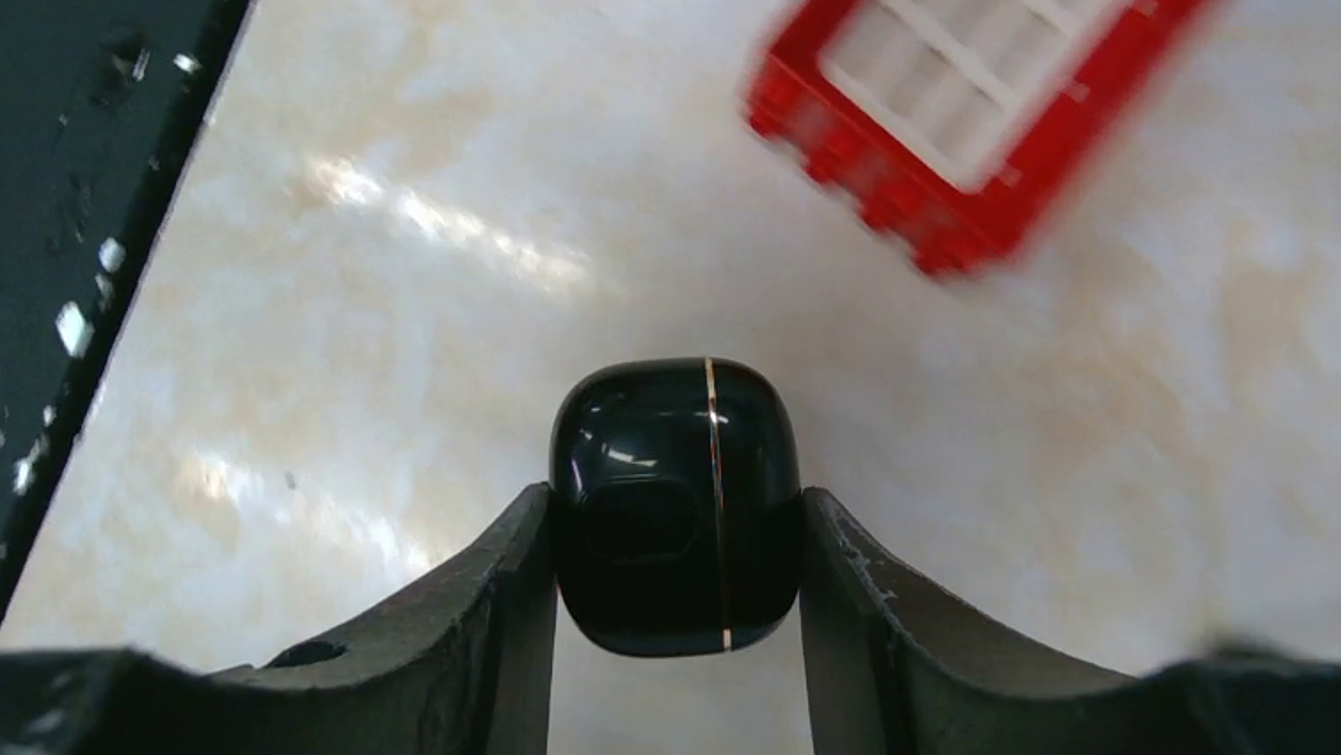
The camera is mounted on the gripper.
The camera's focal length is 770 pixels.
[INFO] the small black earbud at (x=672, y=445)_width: 4.2 centimetres
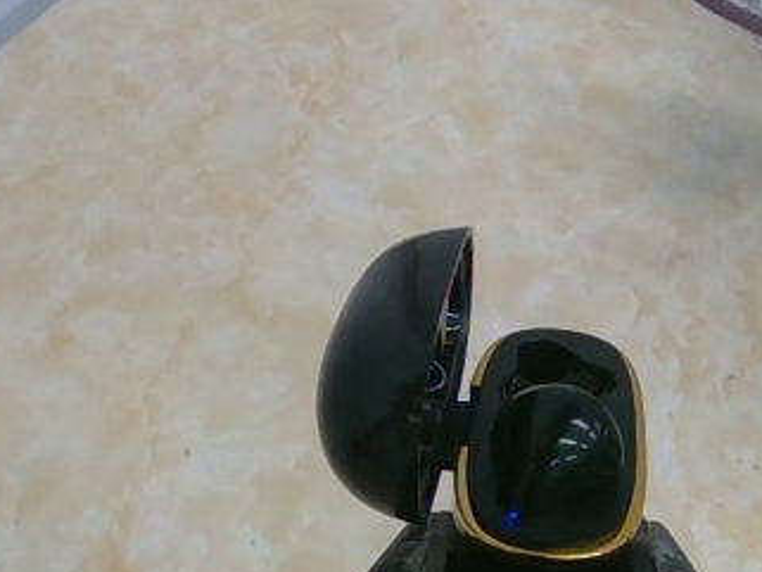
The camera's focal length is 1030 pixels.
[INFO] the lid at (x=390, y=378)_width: 1.6 centimetres
